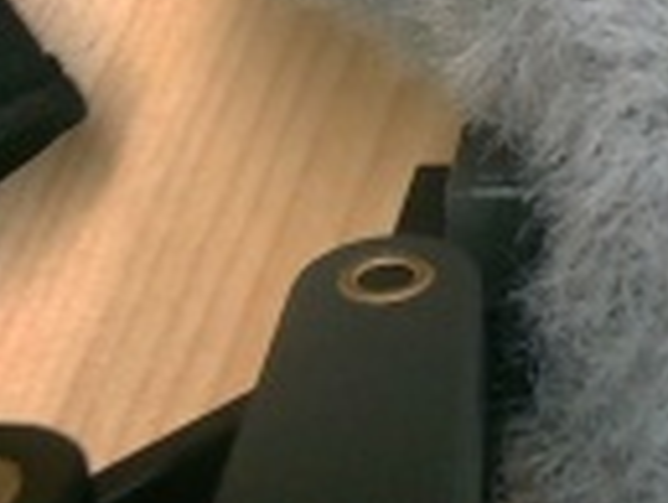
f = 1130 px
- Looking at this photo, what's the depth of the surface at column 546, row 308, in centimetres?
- 8.6 centimetres
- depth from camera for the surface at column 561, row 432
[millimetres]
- 85 millimetres
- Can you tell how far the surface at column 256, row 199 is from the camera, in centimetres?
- 12.9 centimetres
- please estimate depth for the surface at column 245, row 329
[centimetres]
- 12.7 centimetres
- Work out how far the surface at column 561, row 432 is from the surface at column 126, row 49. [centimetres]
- 6.9 centimetres
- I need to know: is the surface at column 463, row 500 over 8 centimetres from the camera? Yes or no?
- No
